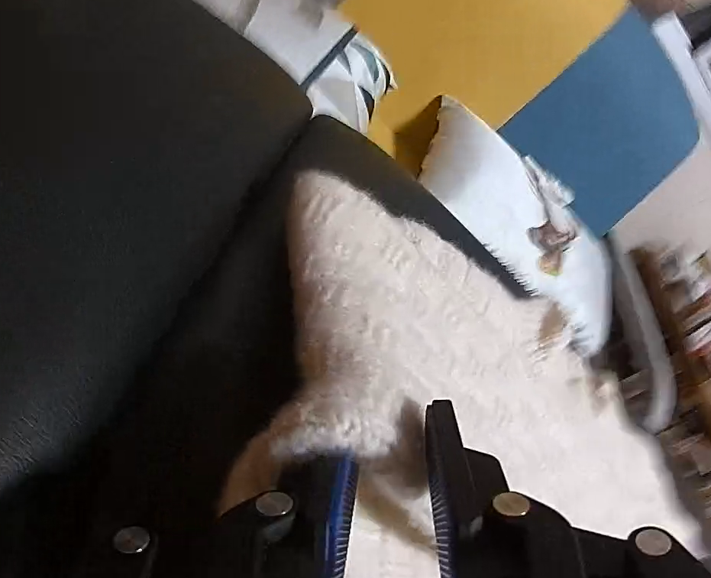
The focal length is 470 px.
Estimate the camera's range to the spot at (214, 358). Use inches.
The depth is 5.5 inches.

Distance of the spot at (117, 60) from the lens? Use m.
0.154 metres from the camera.

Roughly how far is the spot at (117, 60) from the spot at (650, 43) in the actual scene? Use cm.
Around 96.7 centimetres.

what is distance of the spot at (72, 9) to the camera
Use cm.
Depth: 14.4 centimetres.

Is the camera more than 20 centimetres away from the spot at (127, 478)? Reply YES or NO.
NO.

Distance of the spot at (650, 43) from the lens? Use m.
About 0.713 metres.

